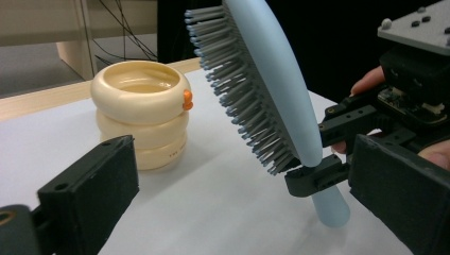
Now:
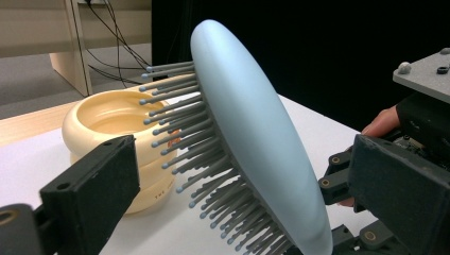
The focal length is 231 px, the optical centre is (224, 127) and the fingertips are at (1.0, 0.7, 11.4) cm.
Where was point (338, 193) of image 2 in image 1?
[332, 136]
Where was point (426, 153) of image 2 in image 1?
[404, 99]
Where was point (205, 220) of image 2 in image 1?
[218, 174]
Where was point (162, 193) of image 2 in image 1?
[176, 153]
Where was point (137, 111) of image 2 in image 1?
[153, 81]
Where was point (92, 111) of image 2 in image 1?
[116, 78]
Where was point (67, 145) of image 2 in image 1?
[96, 103]
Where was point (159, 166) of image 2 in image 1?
[174, 127]
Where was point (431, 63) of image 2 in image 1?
[408, 19]
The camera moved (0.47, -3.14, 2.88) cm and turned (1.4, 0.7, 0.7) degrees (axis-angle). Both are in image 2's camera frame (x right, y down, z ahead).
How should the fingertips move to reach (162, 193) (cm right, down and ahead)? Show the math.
In image 1: (176, 153)
Lens distortion: small
With the camera's turn undone = (176, 153) rotated by (-1.4, -0.7, -0.7) degrees = (173, 159)
Parallax in y = 159 - 193 = -34 px
Pixels from centre = 159 - 127 = 32 px
Depth = (focal length * move down - pixels from centre * move ahead) / parallax = (231 * (-3.14) - 32 * 2.88) / (-34) = (-725.34 - 92.16) / (-34) = -817.5 / (-34) = 24.0 cm
Right of the camera = (x - centre x) * depth / focal length = (162 - 224) * 24.0 / 231 = -6.4 cm
Down from the camera = (y - centre y) * depth / focal length = (193 - 127) * 24.0 / 231 = 6.9 cm
From the fingertips = (right, down, depth) - fingertips = (-6.4, 6.9, 24.0) - (1.0, 0.7, 11.4) = (-7.4, 6.2, 12.6) cm
Between the fingers? no
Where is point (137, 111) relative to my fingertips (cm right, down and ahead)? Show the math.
In image 1: (153, 81)
Lens distortion: small
With the camera's turn undone = (153, 81) rotated by (-1.4, -0.7, -0.7) degrees = (150, 88)
Parallax in y = 88 - 111 = -23 px
Pixels from centre = 88 - 127 = -39 px
Depth = (focal length * move down - pixels from centre * move ahead) / parallax = (231 * (-3.14) - (-39) * 2.88) / (-23) = (-725.34 - (-112.32)) / (-23) = -613.02 / (-23) = 26.7 cm
Right of the camera: about -10.2 cm
Down from the camera: about -2.0 cm
From the fingertips = (right, down, depth) - fingertips = (-10.2, -2.0, 26.7) - (1.0, 0.7, 11.4) = (-11.2, -2.7, 15.3) cm
Between the fingers? no
